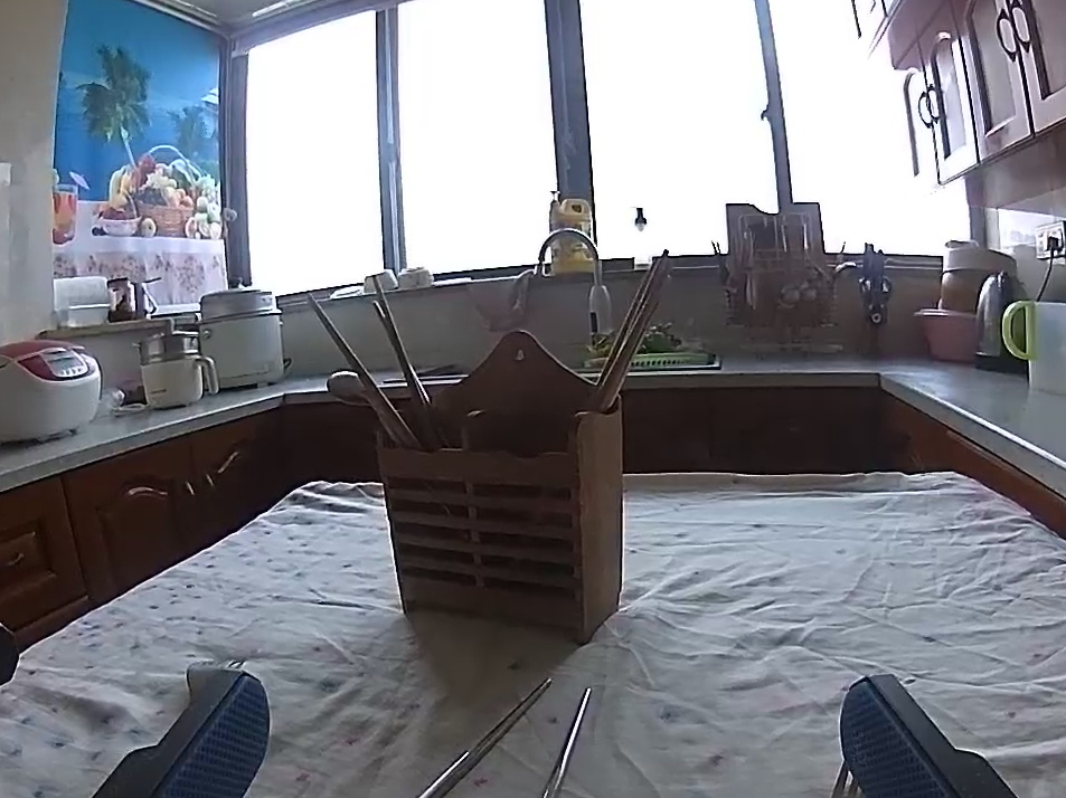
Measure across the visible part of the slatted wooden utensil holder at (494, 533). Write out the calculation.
Real size ≈ 15.7 cm
Opposite edges: (384, 488), (622, 488)
Size in pixels = 622 - 384 = 238 px
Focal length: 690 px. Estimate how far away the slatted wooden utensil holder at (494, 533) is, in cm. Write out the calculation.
Depth = focal length × real size / size in pixels = 690 × 15.7 / 238 = 45.5 cm
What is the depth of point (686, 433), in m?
1.452
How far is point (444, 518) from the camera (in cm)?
43.9
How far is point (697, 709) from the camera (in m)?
0.330
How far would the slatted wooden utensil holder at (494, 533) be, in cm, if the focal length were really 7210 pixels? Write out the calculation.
Depth = focal length × real size / size in pixels = 7210 × 15.7 / 238 = 475.6 cm
